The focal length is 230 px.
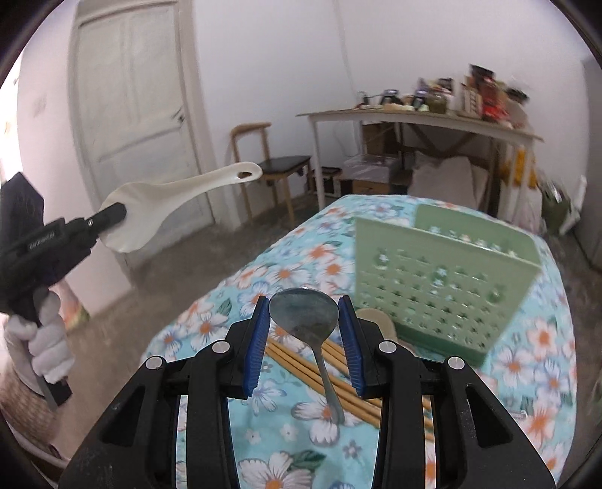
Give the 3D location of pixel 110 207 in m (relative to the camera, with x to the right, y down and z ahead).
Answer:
(-0.184, -0.038, 0.155)

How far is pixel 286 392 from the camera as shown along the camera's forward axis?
0.20 meters

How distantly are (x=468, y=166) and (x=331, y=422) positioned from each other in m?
1.51

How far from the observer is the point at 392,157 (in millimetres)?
1339

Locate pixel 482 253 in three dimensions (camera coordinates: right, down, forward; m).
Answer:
(0.137, 0.005, 0.144)

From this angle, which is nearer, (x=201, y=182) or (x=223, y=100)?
(x=201, y=182)

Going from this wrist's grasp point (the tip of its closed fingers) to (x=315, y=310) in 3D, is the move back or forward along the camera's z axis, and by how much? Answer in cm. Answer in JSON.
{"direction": "back", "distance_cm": 2.0}

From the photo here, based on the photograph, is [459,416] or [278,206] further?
[278,206]

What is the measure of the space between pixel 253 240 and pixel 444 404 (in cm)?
145.4

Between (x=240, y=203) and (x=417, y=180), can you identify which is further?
(x=240, y=203)

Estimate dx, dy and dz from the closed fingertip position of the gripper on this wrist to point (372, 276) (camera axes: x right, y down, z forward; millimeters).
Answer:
(66, -7, 101)

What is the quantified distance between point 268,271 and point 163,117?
1.53m

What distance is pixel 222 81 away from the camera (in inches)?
45.68

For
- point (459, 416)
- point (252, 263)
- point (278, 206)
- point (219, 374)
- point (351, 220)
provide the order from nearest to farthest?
point (459, 416) < point (219, 374) < point (252, 263) < point (351, 220) < point (278, 206)

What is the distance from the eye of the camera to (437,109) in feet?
2.98

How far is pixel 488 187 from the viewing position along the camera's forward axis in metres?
1.14

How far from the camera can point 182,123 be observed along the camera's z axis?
4.214ft

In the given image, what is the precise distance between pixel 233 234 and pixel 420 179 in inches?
49.82

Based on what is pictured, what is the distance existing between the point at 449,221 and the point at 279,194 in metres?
1.73

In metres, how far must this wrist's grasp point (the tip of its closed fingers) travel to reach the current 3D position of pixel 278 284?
0.20

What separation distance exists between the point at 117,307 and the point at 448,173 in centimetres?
215.6

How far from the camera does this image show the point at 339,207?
549 millimetres

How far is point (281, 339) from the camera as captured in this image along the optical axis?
0.26 meters

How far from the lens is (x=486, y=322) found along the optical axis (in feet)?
0.53

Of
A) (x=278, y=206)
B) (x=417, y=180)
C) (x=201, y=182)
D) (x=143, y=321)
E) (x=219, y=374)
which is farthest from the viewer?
(x=278, y=206)

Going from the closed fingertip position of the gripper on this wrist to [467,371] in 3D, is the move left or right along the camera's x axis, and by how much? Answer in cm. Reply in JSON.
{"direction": "right", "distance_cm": 5.6}

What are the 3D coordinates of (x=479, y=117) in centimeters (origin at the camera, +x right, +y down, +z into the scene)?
(92.1, -69.3, 83.0)
